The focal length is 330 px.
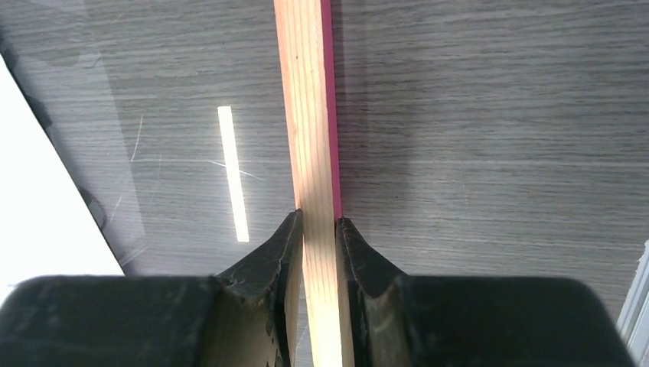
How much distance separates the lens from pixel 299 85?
130 mm

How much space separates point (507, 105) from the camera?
5.23 inches

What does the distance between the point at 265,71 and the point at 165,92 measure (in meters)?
0.053

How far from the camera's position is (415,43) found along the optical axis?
131 millimetres

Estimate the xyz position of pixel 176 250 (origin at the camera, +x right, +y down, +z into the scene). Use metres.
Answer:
(-0.089, 0.039, 0.194)

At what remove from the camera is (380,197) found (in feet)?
0.517

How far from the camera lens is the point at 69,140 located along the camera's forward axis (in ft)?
0.591

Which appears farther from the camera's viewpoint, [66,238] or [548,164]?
[66,238]

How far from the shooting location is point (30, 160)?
0.625 feet

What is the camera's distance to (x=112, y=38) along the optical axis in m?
0.154

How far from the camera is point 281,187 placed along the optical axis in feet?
0.543

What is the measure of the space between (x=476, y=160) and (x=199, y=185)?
5.36 inches

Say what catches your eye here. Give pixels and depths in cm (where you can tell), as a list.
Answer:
- clear sheet (153,115)
- wooden rail (310,115): 13.2 cm

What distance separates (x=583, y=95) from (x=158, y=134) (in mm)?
190

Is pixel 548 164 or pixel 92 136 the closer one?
pixel 548 164

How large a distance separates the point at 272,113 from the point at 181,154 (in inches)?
2.19

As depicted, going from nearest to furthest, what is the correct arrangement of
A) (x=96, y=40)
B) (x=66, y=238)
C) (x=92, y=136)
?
(x=96, y=40)
(x=92, y=136)
(x=66, y=238)

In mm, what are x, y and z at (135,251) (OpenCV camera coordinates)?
(-117, 41, 201)
